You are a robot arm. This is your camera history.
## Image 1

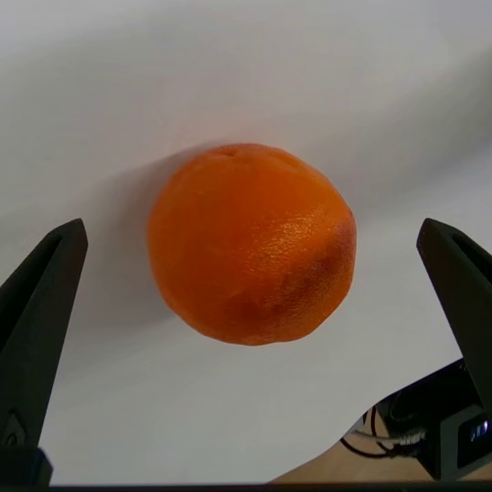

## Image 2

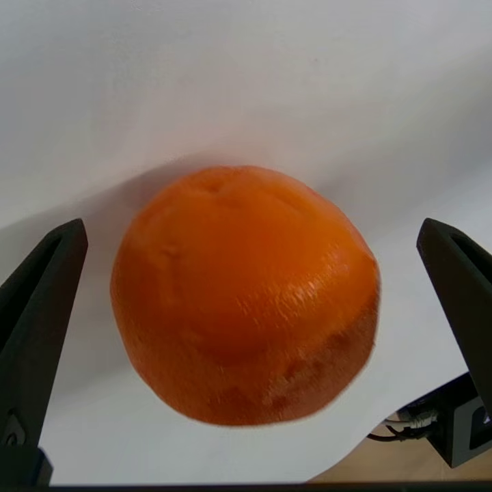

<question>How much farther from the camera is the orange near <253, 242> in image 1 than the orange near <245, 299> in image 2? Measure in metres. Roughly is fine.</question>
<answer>0.04 m.</answer>
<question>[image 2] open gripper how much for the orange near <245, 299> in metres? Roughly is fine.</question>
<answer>Approx. 0.07 m.</answer>
